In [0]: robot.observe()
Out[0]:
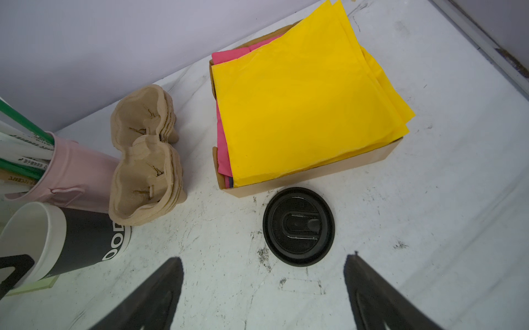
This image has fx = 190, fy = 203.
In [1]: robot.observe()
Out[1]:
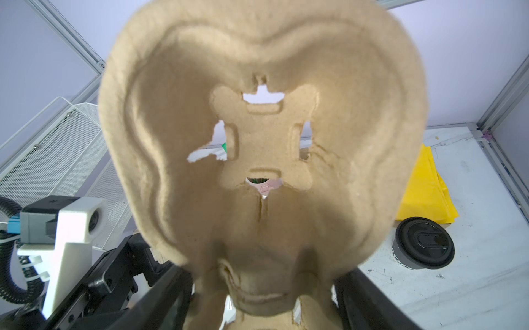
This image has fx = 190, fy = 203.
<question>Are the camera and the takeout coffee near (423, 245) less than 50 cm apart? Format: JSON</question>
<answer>{"estimate": true}</answer>
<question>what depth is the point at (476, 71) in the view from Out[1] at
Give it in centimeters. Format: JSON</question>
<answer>{"estimate_cm": 47.7}</answer>
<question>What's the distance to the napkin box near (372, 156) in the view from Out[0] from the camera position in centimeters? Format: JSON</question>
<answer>{"estimate_cm": 21.2}</answer>
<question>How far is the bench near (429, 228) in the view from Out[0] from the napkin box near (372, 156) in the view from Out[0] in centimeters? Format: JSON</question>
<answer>{"estimate_cm": 9.4}</answer>
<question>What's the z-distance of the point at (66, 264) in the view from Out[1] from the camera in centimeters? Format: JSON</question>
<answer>{"estimate_cm": 15.7}</answer>
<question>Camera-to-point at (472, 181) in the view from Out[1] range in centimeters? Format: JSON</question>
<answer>{"estimate_cm": 48.9}</answer>
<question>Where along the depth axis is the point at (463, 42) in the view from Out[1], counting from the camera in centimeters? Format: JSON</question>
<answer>{"estimate_cm": 43.4}</answer>
